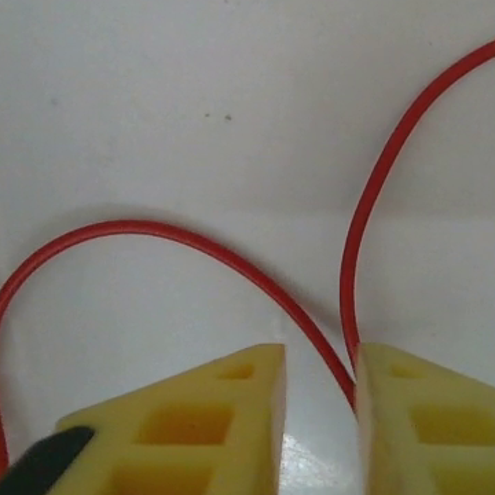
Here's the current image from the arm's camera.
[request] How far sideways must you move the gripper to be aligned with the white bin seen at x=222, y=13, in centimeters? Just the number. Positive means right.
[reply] -2.1
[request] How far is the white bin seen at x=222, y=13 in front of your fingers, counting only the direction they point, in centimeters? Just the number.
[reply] 4.6
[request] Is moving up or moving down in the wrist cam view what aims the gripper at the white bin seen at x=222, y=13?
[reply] up
